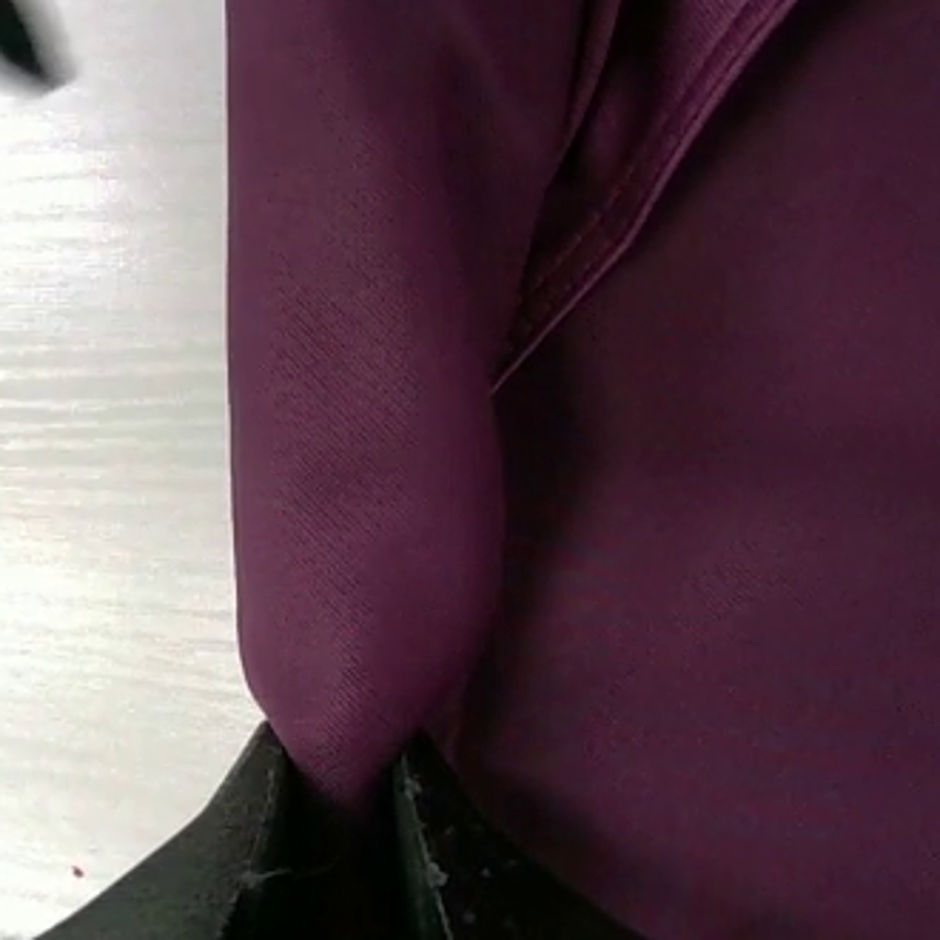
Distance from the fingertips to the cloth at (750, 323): 7.5 centimeters.
